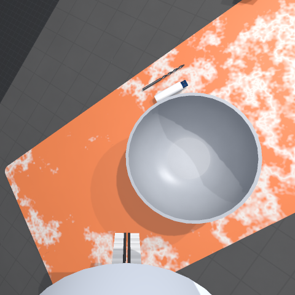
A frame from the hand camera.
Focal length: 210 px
Specify the displacement of the fingertips to the drill bit at (160, 78), resolved along the gripper's left-right, up-down and forward-back axes.
right by 41mm; up by 105mm; forward by 178mm
Is the plug at (171, 90) left or right of the robot hand?
right
Estimate the left/right move needed to align the gripper with the bowl at (193, 158).
right by 77mm
What's the image-vertical offset of the plug at (171, 90) from the gripper's line in the wrist camera?
up by 89mm
